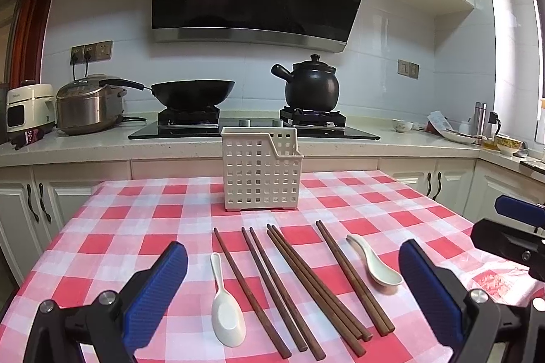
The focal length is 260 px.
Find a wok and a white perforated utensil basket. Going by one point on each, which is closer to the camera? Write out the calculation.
Wok: pixel (190, 92), depth ~ 73.3 cm
White perforated utensil basket: pixel (259, 169), depth ~ 45.0 cm
Depths: 45.0 < 73.3
Closer: white perforated utensil basket
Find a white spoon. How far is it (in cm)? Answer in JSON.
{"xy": [227, 308], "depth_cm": 21.9}
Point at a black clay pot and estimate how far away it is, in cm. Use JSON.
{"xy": [310, 84], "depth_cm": 87.7}
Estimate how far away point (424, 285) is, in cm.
8.4
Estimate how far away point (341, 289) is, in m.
0.283
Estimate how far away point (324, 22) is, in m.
1.010
